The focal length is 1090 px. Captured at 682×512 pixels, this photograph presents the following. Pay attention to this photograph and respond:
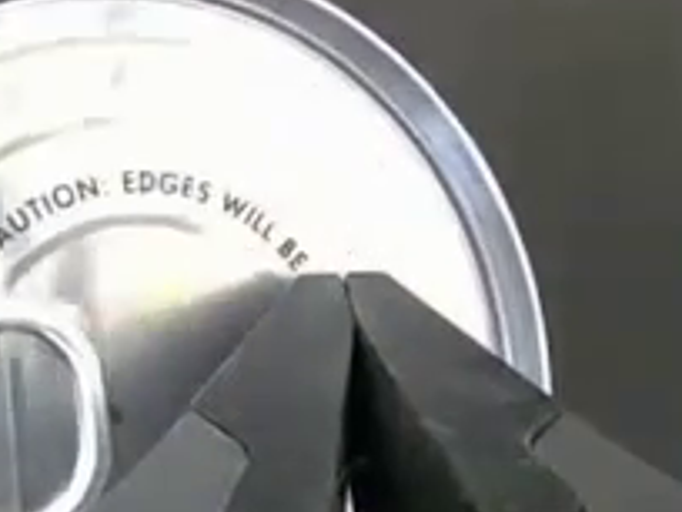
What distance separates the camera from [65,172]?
11.7 centimetres

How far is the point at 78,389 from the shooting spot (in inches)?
4.59

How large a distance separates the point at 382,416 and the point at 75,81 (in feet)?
0.182

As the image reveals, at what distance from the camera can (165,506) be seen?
6.2 cm

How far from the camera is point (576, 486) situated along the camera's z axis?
0.221ft

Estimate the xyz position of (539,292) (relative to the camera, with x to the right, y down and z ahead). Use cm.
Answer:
(2.7, 0.5, 15.4)

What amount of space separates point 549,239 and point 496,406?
0.080m

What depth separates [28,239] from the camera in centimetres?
11.5

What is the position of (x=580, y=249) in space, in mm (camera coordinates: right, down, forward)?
(33, -1, 157)

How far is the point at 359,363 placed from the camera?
0.089 metres

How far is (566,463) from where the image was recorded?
7.0 centimetres

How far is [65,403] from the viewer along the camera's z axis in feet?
0.383

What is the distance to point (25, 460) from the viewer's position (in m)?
0.117

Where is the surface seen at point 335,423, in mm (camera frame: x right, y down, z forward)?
(-1, 11, 75)
